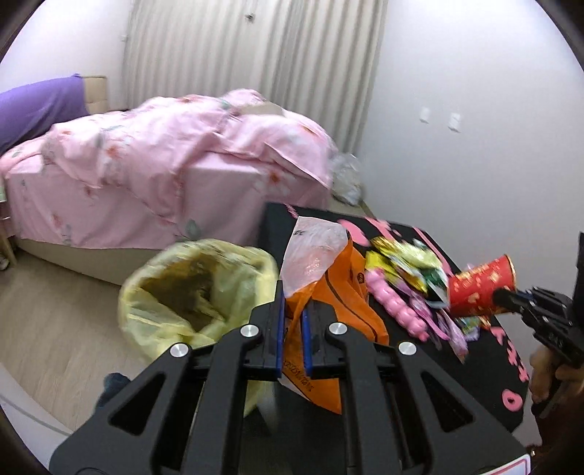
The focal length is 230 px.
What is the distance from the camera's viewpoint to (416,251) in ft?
1.304

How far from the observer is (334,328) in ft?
0.245

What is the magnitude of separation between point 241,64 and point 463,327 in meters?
2.439

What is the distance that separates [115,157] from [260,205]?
1.287 feet

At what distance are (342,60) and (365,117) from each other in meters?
0.661

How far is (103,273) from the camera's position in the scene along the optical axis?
26.99 inches

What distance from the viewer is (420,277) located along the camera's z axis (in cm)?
35.3

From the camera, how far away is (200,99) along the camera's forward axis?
23.17 inches

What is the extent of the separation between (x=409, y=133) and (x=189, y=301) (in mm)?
1595

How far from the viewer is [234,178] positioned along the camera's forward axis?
532mm

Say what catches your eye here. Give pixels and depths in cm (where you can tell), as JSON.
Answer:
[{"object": "orange plastic bag", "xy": [339, 309]}, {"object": "pale pink bag", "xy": [313, 255], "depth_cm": 11.7}, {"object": "yellow bag", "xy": [193, 288], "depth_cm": 35.2}]

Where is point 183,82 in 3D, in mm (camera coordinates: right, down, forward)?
(-1090, -1556, 1734)

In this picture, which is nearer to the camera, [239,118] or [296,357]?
[296,357]

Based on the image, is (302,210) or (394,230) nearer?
(302,210)

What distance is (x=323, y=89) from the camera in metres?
1.888

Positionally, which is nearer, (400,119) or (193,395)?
(193,395)

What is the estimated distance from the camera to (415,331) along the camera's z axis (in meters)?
0.262

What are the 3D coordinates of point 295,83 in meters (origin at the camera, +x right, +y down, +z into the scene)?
(0.062, -1.472, 1.844)
